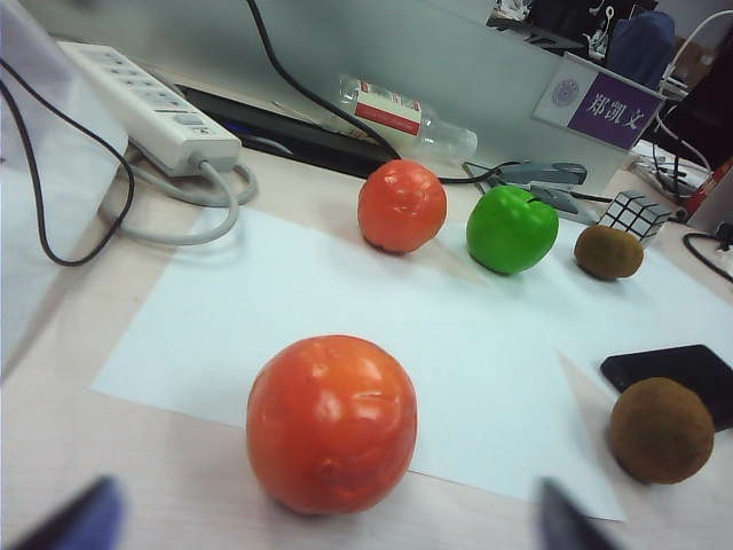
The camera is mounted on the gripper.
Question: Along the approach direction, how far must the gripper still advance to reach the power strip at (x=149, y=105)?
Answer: 35.2 cm.

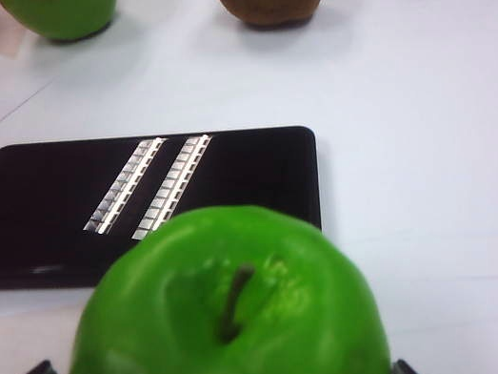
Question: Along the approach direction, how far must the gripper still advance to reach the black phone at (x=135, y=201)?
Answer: 10.0 cm.

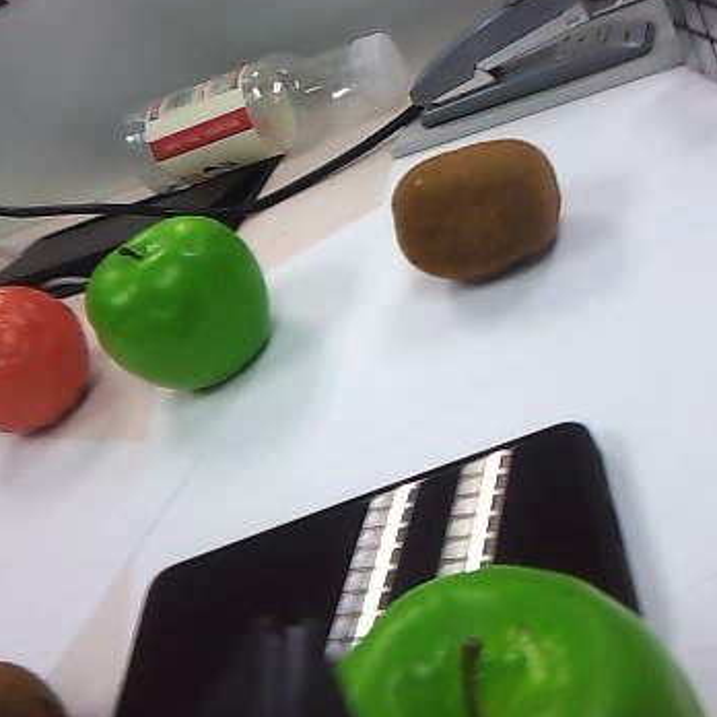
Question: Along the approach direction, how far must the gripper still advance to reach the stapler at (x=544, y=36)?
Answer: 42.6 cm.

